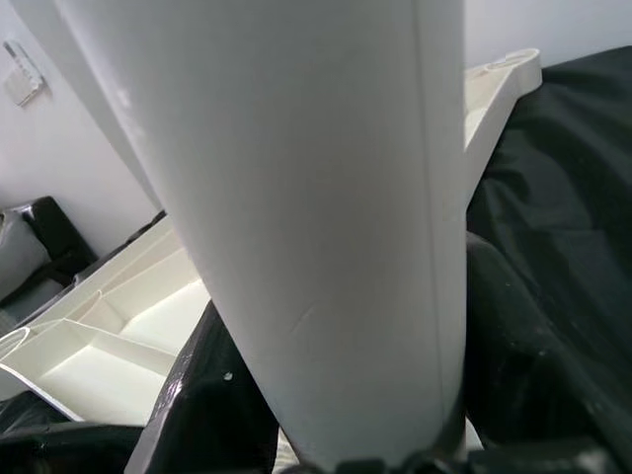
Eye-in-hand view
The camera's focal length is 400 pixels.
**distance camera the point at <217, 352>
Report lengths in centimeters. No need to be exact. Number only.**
6

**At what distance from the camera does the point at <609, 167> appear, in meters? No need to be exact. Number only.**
0.29

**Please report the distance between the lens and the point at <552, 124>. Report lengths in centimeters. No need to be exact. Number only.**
38

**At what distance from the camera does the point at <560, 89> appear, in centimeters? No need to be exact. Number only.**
43

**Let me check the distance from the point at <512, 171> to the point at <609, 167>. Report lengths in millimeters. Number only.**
65

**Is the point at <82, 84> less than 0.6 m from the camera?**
no

